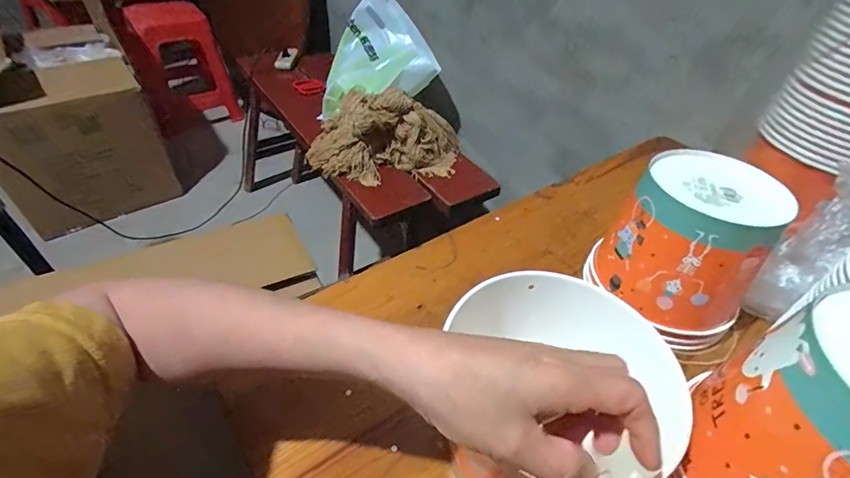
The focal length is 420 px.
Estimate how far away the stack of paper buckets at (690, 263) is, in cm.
44.6
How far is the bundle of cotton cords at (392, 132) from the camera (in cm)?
100.6
